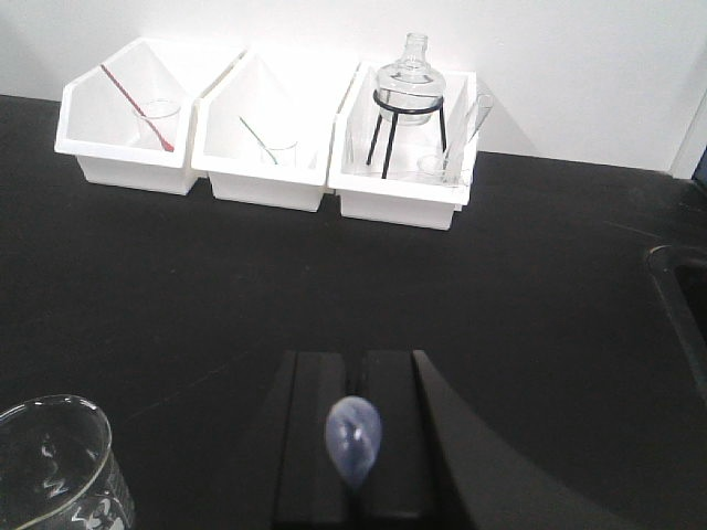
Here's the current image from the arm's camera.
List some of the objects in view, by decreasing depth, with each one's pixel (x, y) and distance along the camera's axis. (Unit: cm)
1. white plastic bin: [263, 135], 74.9 cm
2. clear glass beaker: [158, 119], 69.3 cm
3. white plastic bin: [97, 125], 66.7 cm
4. clear glass tube: [445, 167], 66.4 cm
5. clear glass bottle: [410, 82], 59.2 cm
6. white plastic bin: [408, 195], 59.0 cm
7. clear glass beaker: [60, 470], 33.4 cm

